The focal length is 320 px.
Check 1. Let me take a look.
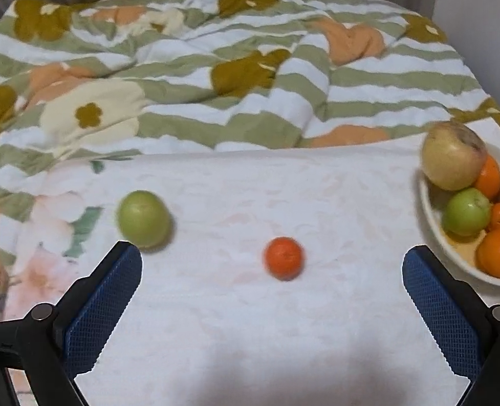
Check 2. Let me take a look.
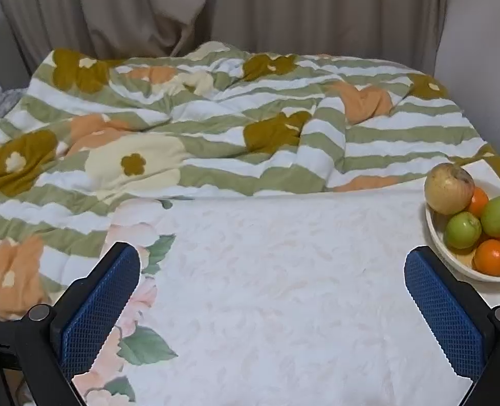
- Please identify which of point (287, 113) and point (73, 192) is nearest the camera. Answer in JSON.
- {"estimate": "point (73, 192)"}
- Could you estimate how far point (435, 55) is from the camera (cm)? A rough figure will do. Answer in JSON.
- {"estimate_cm": 120}
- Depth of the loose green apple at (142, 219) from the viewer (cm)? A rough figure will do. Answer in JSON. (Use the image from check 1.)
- {"estimate_cm": 27}
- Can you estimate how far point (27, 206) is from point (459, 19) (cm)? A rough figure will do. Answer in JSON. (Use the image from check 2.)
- {"estimate_cm": 170}
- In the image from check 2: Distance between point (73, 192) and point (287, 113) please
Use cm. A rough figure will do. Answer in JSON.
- {"estimate_cm": 65}
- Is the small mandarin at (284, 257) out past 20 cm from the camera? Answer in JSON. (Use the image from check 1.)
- {"estimate": true}
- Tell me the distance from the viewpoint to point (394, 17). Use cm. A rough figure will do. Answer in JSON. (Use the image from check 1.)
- {"estimate_cm": 87}
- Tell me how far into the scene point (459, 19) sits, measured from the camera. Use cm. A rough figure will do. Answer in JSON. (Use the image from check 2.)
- {"estimate_cm": 94}
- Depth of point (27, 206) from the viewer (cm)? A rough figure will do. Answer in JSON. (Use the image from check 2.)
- {"estimate_cm": 70}
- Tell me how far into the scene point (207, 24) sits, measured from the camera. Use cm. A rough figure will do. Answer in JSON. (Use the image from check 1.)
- {"estimate_cm": 89}
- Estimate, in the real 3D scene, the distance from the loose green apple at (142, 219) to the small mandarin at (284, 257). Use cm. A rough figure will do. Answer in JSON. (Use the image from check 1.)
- {"estimate_cm": 13}
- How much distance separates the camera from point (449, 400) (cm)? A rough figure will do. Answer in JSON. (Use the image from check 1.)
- {"estimate_cm": 20}
